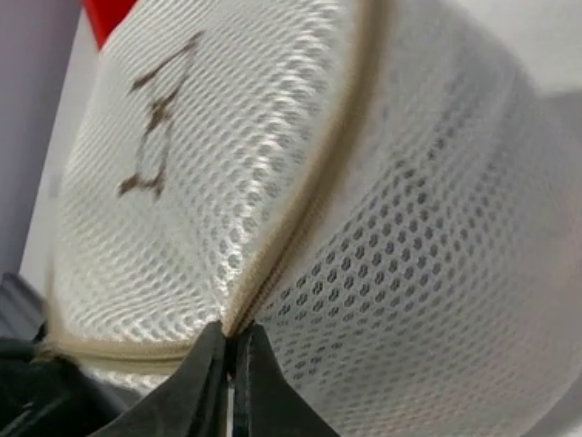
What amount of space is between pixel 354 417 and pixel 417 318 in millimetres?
35

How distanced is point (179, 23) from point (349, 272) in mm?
109

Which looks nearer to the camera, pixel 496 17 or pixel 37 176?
pixel 496 17

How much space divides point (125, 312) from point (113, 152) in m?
0.065

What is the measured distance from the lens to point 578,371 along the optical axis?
0.232m

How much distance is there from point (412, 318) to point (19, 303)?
0.643 metres

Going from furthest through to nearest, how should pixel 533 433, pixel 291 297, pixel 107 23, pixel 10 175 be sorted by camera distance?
pixel 10 175, pixel 107 23, pixel 533 433, pixel 291 297

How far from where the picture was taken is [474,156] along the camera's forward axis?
0.162 meters

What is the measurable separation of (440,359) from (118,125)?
13.0cm

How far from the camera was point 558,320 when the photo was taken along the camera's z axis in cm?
20.0

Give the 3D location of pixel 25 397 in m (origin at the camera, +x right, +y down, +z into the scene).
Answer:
(-0.088, 0.059, 0.191)

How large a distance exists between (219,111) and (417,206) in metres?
0.057

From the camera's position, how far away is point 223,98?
16.5 cm

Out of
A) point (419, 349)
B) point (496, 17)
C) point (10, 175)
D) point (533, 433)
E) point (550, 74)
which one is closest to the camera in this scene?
point (419, 349)

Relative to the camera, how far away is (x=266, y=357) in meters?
0.116

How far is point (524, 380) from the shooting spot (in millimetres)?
203

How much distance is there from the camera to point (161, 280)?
0.525 ft

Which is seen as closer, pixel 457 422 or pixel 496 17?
pixel 457 422

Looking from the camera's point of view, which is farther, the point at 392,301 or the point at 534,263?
the point at 534,263

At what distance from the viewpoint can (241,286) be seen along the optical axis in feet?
0.444

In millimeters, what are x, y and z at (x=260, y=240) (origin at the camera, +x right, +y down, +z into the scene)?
(-7, 5, 136)

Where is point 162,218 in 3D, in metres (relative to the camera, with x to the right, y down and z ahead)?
(-0.036, 0.000, 0.169)

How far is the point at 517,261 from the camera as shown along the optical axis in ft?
0.573
